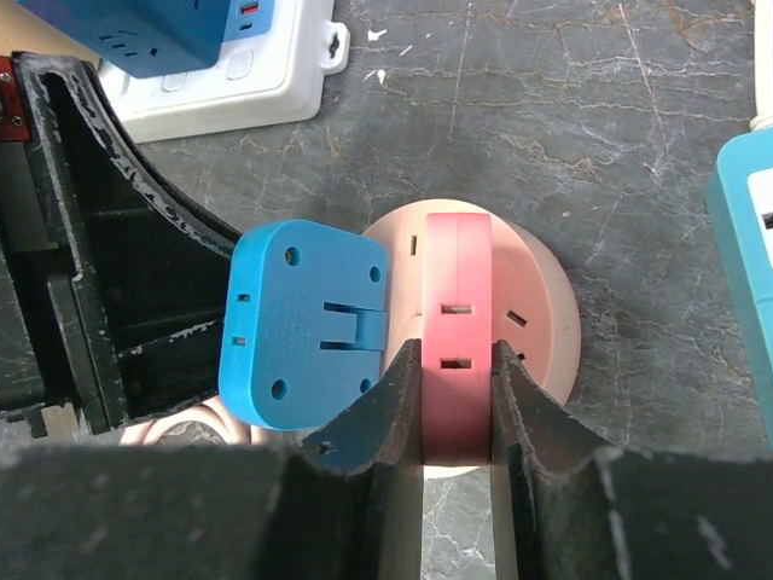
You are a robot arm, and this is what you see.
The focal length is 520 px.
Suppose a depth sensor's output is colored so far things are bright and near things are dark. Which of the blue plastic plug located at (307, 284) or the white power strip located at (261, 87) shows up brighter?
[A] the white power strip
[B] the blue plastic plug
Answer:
A
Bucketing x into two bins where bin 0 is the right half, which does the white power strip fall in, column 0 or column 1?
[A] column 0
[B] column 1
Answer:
B
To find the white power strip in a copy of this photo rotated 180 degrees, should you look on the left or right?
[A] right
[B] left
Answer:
A
